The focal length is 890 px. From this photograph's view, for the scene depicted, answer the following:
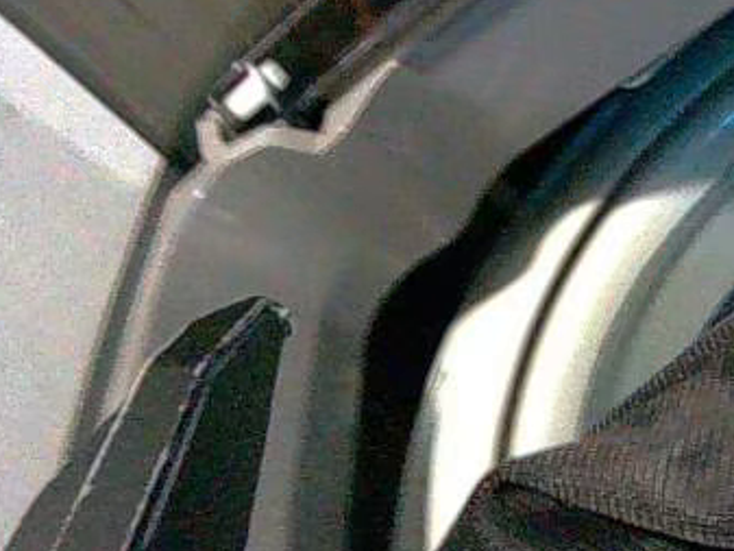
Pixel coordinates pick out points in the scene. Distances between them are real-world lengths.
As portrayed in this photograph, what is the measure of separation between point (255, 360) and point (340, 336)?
25.3 centimetres

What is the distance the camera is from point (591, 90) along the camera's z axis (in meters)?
0.31

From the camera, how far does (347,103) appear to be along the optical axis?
33.7 cm

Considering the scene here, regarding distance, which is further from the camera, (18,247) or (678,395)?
(18,247)

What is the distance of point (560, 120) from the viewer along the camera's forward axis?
1.059 ft

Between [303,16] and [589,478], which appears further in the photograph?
[303,16]

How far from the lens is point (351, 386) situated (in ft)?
1.16

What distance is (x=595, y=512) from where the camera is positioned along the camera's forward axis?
0.10m

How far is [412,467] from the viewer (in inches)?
14.09

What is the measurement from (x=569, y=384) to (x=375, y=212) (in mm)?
108

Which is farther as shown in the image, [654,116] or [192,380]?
[654,116]

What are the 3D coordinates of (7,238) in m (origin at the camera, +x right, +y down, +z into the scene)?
(-0.189, -0.021, 0.506)

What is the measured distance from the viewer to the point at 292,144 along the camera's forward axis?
34.5cm

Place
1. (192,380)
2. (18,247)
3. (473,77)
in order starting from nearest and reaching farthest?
(192,380) < (473,77) < (18,247)

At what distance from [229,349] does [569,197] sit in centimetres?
28.9

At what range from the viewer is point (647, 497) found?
98mm

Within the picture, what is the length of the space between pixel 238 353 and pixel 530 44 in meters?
0.23

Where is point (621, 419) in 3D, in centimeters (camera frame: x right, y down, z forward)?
(3.3, 1.8, 11.2)

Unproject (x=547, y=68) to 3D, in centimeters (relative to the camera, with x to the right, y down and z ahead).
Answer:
(6.4, -7.3, 30.7)

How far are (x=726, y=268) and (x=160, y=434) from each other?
0.34 metres

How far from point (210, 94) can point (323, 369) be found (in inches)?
4.67

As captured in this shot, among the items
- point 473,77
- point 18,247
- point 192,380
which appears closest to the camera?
point 192,380

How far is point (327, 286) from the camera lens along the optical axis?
35.9 cm
